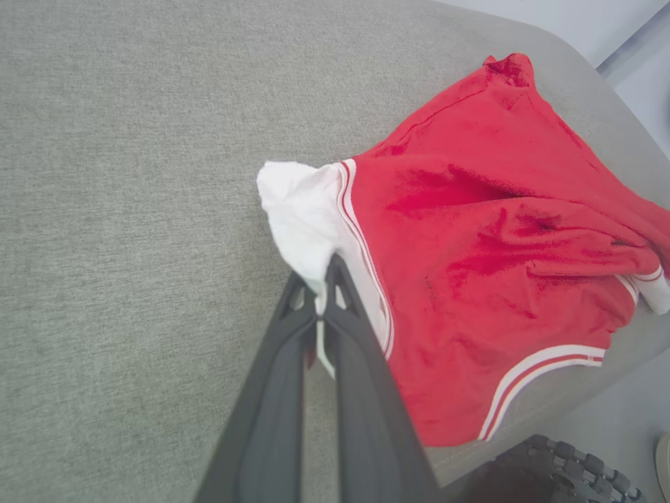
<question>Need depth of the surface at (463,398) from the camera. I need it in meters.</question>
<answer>0.212 meters</answer>
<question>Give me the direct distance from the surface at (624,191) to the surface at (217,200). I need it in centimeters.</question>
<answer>38.7 centimeters</answer>
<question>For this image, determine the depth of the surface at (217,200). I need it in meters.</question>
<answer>0.201 meters</answer>
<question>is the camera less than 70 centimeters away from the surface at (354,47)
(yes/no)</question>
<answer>Yes</answer>
